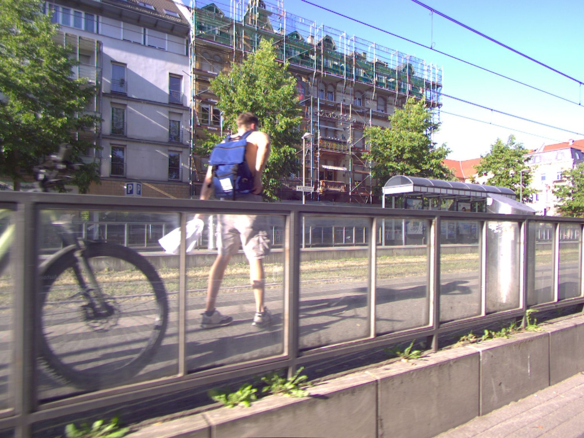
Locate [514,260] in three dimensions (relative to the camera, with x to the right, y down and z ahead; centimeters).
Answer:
(188, 34, 308)

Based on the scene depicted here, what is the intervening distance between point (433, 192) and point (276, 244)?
1931 centimetres

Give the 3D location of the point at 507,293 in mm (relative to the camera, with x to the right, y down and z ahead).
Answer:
(2152, 718, 3636)

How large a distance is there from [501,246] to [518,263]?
0.53 metres

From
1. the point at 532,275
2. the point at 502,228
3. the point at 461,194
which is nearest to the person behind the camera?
the point at 532,275

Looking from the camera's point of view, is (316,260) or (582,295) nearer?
(582,295)

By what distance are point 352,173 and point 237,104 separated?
33550 millimetres

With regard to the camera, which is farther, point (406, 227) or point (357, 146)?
point (357, 146)

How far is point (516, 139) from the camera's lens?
39869 mm

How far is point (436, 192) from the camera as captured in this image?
19551 mm

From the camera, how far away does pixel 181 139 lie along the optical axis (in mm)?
26937

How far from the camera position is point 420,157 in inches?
1199

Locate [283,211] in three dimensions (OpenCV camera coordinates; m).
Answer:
(-0.05, -0.04, 1.95)

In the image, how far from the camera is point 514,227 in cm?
314

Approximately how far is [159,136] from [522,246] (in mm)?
26234

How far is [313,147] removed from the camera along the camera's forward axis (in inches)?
1279

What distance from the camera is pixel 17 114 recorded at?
15904 millimetres

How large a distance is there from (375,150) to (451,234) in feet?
45.5

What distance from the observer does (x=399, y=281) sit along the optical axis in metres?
4.92

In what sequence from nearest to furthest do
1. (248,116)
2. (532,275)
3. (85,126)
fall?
(248,116), (532,275), (85,126)

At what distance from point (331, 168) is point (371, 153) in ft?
13.1

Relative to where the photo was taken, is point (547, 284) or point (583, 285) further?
point (583, 285)

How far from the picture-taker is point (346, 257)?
12.2 meters
